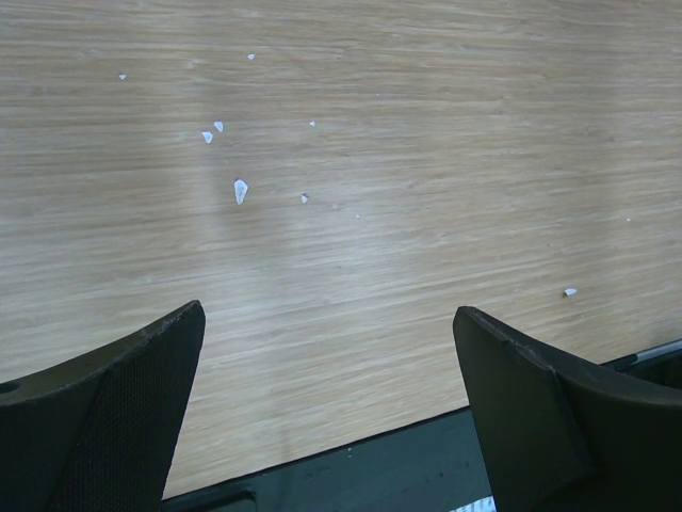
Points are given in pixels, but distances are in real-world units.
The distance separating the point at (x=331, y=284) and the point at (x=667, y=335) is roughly four hundred forty-seven millimetres.
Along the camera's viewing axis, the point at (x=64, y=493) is seventy-two millimetres out.
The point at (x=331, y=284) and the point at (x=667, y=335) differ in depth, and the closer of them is the point at (x=331, y=284).
